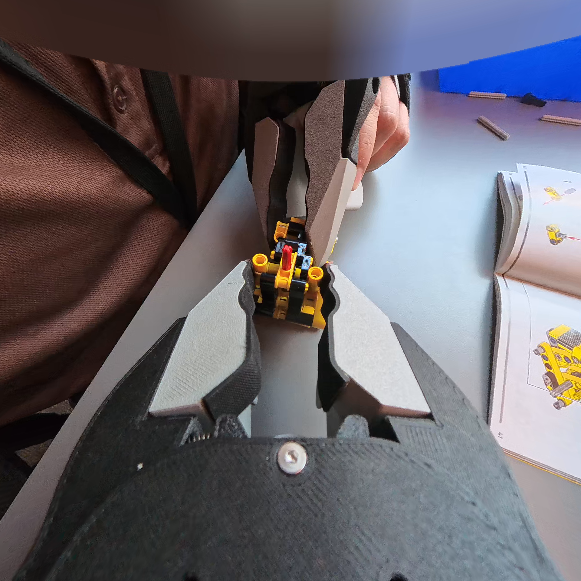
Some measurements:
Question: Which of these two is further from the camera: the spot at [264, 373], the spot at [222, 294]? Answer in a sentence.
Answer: It would be the spot at [264, 373].

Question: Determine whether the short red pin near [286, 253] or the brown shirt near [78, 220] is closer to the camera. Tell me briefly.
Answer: The short red pin, by the look of it.

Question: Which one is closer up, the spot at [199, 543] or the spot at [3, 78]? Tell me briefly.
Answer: The spot at [199, 543], I think.

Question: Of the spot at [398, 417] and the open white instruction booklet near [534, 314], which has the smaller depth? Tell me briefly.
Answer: the spot at [398, 417]

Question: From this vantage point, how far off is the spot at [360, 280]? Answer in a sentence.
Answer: The camera is 187 millimeters from the spot at [360, 280].

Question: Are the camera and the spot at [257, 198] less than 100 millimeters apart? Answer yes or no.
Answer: no

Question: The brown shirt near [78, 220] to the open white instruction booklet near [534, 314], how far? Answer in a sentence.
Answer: The distance is about 302 millimeters.

